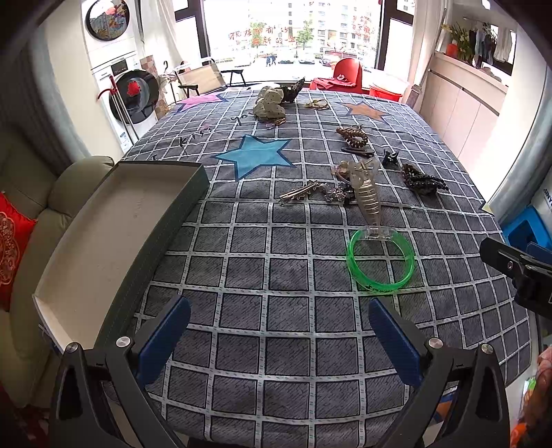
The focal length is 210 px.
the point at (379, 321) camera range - 3.6 inches.
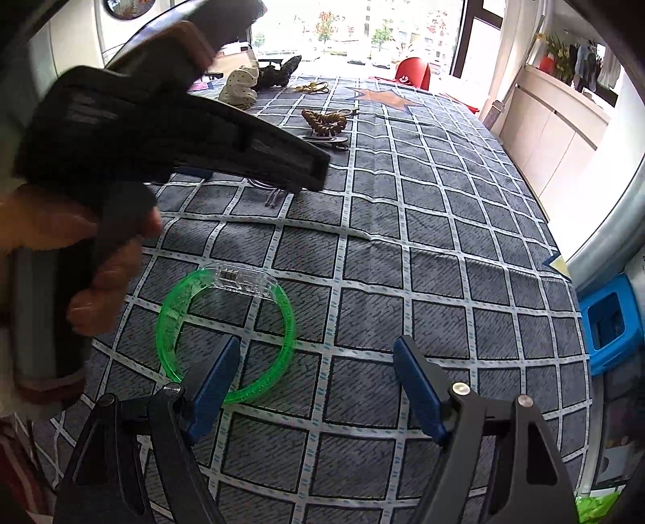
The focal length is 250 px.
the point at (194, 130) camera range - 2.4 inches.
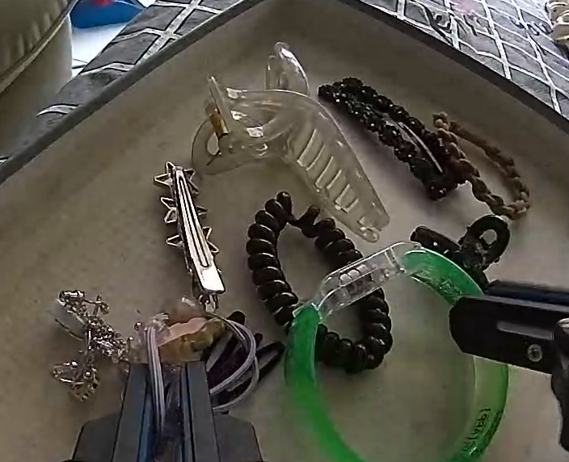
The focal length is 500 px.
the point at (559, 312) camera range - 4.8 inches.
